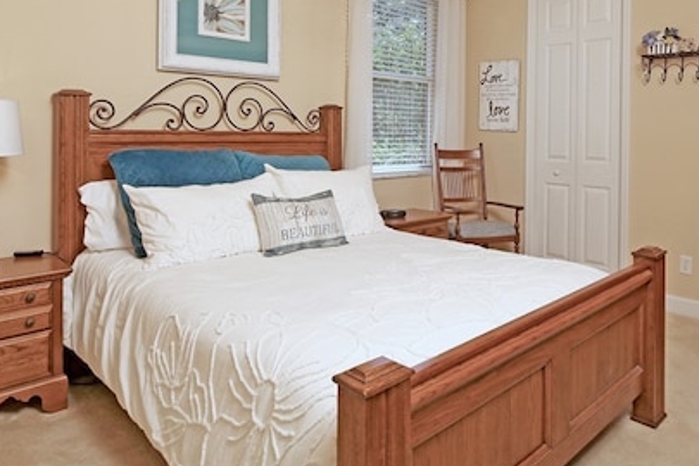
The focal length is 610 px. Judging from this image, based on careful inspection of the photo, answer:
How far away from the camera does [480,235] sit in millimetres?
4148

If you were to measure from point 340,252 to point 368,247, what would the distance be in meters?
0.19

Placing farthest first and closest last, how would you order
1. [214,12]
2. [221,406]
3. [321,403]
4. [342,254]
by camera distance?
[214,12] → [342,254] → [221,406] → [321,403]

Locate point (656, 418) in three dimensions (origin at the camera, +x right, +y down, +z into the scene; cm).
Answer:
(122, 74, 229)

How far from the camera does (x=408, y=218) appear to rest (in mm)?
3954

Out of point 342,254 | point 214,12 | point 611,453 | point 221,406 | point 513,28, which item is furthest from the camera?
point 513,28

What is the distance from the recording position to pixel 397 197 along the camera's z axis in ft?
15.2

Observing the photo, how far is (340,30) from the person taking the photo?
4136mm

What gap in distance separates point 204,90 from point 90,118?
646mm

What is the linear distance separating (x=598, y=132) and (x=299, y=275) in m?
2.85

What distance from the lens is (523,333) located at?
157cm

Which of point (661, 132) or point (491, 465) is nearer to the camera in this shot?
point (491, 465)

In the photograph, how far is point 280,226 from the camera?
9.00 ft

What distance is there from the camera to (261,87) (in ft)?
12.5

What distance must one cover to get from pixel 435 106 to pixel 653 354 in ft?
9.59

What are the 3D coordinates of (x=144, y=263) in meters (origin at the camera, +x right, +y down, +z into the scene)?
(-0.83, 0.13, 2.60)

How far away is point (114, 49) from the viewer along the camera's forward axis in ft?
10.6

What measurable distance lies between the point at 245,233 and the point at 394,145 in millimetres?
2144

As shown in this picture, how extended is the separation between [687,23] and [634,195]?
112 cm

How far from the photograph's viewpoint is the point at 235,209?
9.14 feet

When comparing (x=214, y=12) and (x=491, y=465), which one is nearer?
(x=491, y=465)

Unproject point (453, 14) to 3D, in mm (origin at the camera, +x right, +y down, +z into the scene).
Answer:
(812, -1692, 4751)
